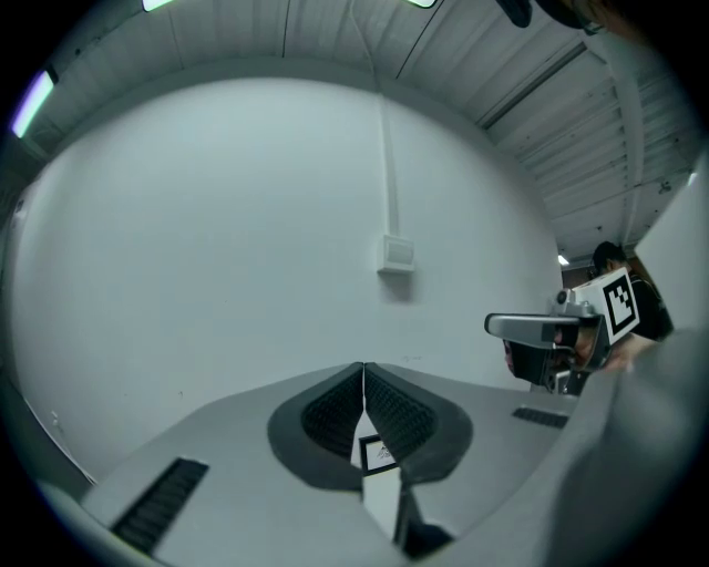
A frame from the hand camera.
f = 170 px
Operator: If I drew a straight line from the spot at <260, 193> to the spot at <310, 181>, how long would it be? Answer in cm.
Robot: ~13.3 centimetres.
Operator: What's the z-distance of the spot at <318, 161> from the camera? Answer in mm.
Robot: ~411 millimetres.
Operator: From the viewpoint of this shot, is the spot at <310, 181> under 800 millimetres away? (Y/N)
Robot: Y.
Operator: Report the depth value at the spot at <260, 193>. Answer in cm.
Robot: ~35.7 centimetres.
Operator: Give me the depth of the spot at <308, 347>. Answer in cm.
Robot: ~35.0 centimetres.
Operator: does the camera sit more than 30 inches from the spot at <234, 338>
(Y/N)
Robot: N.
